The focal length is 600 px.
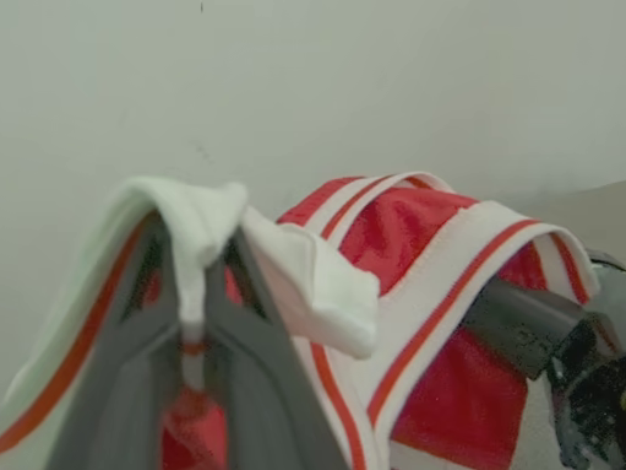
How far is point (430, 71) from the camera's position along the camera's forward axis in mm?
925

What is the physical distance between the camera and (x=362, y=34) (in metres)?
0.802

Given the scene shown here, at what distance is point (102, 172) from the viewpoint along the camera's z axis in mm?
620

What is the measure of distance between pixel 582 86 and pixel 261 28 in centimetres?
80.2

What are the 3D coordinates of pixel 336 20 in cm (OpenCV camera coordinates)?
(2.9, -27.1, 76.2)

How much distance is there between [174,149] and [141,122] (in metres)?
0.059

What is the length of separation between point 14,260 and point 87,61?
0.738 ft

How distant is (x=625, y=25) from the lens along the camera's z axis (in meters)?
1.277

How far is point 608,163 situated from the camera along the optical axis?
4.903 feet

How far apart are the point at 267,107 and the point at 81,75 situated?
0.833 ft

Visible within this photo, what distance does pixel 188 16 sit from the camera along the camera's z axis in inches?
24.25

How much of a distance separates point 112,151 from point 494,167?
759mm

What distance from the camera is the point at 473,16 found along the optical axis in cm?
94.1

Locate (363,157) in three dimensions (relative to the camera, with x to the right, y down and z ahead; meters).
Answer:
(0.070, -0.114, 0.908)

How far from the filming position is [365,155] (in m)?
0.909

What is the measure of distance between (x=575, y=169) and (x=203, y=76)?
3.229 feet

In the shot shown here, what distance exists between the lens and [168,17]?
0.599 m

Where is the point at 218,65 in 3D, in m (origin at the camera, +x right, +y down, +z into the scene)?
(-0.106, -0.194, 0.669)
